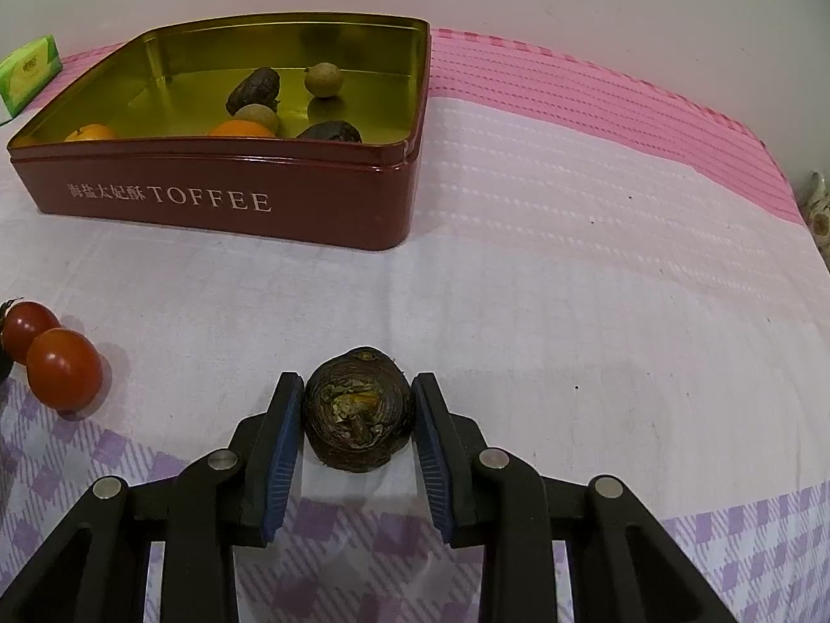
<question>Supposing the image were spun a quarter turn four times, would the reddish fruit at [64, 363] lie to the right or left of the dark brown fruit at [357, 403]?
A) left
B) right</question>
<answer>A)</answer>
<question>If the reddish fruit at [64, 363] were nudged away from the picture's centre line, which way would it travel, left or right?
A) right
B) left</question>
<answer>B)</answer>
